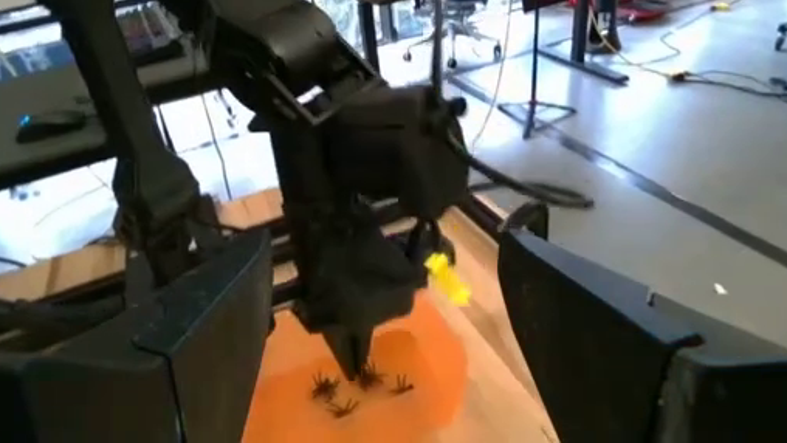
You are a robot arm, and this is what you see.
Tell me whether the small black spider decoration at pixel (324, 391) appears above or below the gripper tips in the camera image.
Below.

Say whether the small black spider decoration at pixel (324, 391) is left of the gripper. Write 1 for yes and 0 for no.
1

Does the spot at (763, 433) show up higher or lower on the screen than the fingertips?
Lower.

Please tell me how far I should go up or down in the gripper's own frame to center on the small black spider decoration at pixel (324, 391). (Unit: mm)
Down: 303 millimeters.

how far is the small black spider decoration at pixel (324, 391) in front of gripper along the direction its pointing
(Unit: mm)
Approx. 264 millimeters.

